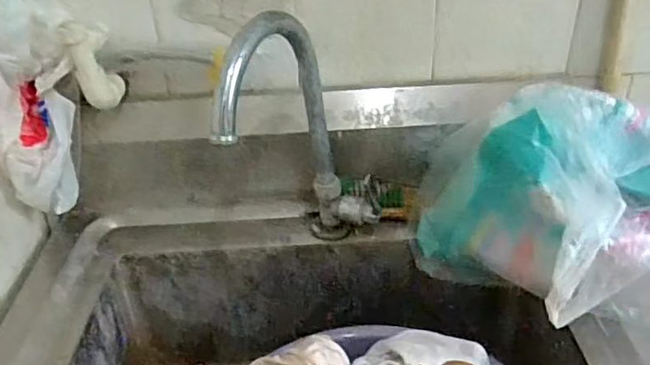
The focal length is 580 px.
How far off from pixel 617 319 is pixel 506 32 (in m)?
0.322

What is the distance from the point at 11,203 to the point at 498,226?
19.39 inches

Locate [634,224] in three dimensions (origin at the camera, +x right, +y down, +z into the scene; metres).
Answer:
(0.251, 0.034, 0.477)

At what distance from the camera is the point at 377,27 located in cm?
63.7

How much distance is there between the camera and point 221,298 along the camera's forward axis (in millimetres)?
675

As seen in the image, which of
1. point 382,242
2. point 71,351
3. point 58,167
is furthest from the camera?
point 382,242

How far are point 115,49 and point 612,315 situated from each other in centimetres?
55.3

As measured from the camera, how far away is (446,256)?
0.583 m

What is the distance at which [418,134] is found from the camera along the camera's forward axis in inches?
25.70

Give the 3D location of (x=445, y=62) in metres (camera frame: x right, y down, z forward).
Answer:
(0.135, -0.136, 0.656)

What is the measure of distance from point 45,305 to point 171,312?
0.522 ft

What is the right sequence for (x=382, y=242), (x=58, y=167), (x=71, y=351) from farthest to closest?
(x=382, y=242) > (x=58, y=167) > (x=71, y=351)

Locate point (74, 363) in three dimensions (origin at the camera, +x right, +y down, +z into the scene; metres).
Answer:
(-0.231, 0.167, 0.525)

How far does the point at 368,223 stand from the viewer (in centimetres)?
63.3

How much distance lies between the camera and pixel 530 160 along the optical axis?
45.3 centimetres

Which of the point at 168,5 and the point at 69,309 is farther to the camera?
the point at 168,5

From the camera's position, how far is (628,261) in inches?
18.17

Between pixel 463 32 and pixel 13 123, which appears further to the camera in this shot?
pixel 463 32

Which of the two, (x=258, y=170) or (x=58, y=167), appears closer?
(x=58, y=167)

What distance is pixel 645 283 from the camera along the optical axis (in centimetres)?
51.4

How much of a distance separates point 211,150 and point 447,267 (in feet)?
0.950

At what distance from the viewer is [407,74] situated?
2.158 ft

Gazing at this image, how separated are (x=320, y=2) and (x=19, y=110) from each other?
0.327 m
